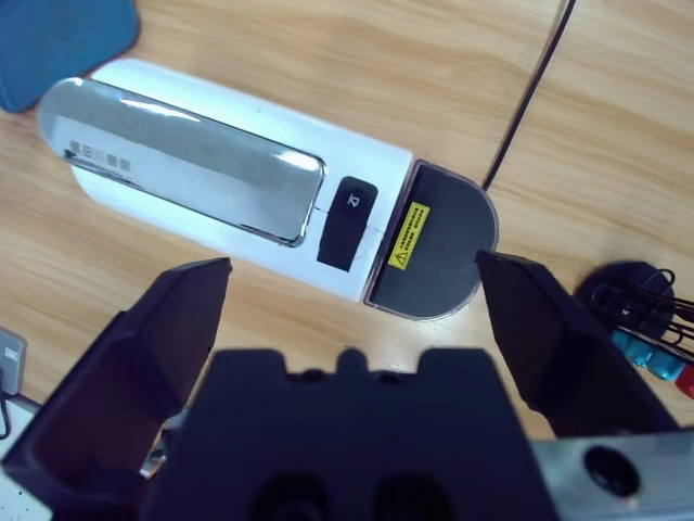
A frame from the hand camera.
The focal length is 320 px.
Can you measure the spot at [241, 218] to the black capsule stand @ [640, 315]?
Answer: About 15.6 inches.
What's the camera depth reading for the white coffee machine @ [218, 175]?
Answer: About 6.8 inches.
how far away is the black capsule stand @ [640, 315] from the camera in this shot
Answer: About 13.0 inches.
